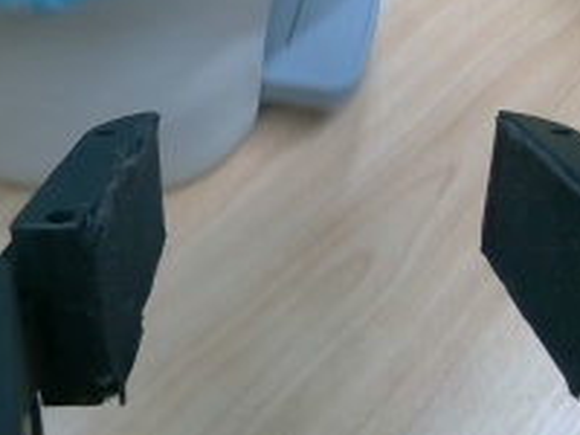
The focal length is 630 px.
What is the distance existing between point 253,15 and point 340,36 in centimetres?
5.1

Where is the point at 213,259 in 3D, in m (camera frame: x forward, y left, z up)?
(0.210, 0.026, -0.014)

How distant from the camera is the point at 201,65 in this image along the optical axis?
17.6 cm

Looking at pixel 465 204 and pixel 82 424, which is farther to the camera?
pixel 465 204

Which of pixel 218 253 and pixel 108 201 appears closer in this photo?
pixel 108 201

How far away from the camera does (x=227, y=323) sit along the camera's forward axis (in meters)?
0.200

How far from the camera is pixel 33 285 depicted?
78 millimetres

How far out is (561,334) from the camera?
0.093m

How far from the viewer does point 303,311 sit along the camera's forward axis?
0.203 metres

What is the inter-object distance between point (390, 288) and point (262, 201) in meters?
0.053

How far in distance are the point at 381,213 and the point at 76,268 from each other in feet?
0.513

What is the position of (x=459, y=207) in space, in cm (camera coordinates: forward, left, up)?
(22.5, -6.0, 0.4)

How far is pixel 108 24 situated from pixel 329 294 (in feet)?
0.355

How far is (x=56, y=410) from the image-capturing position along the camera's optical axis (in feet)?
0.607

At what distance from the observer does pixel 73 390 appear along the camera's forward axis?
3.29 inches

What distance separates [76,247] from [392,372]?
0.457 ft

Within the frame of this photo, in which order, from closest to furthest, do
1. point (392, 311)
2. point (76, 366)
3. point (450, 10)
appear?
point (76, 366) < point (392, 311) < point (450, 10)

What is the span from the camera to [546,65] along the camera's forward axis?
0.261m

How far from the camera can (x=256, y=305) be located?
203 mm

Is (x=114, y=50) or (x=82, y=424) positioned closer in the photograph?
(x=114, y=50)

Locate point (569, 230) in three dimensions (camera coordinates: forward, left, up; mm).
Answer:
(88, -39, -2)

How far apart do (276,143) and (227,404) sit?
0.312ft

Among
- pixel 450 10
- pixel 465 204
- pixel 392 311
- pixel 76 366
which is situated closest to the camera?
pixel 76 366
